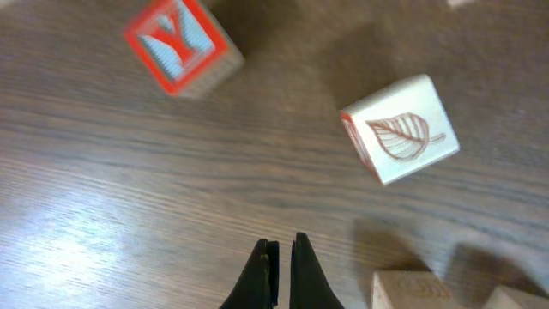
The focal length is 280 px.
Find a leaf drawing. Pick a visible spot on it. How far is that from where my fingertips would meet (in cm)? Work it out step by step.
Where the fingertips would meet: pixel (271, 253), depth ≈ 9.5 cm
Leaf drawing: pixel (401, 131), depth ≈ 10.1 cm
Forward = object depth − fingertip depth = 10.1 − 9.5 = 0.6 cm
Right of the fingertips ≈ 4.7 cm
Down from the fingertips ≈ -4.2 cm
Distance = √(forward² + right² + down²) = √(0.6² + 4.7² + (-4.2)²) = 6.3 cm
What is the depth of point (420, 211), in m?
0.136
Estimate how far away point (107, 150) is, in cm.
14.8
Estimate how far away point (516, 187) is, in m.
0.129
